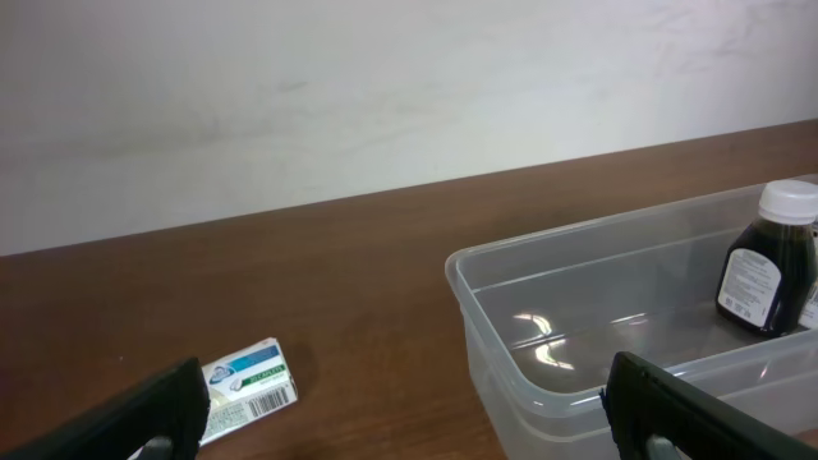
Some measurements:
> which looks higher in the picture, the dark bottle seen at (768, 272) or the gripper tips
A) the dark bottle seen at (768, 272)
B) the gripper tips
A)
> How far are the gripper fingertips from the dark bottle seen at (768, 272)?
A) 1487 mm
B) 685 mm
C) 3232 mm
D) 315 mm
D)
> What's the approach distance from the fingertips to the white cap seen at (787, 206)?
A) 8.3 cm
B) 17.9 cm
B)
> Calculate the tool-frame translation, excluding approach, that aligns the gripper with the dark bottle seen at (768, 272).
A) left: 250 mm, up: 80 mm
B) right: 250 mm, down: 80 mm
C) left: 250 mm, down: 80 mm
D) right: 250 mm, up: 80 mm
B)
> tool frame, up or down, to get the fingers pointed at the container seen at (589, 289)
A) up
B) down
B)
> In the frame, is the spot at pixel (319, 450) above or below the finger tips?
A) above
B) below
B)
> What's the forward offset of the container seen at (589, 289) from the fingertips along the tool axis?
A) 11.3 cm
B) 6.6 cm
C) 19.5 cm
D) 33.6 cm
C)
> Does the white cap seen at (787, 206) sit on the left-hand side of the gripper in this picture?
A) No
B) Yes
A)
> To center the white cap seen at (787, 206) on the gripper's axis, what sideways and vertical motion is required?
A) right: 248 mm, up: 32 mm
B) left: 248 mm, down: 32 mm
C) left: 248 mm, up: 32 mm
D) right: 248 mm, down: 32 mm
D)
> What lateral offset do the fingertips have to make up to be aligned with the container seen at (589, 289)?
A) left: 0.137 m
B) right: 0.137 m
B)
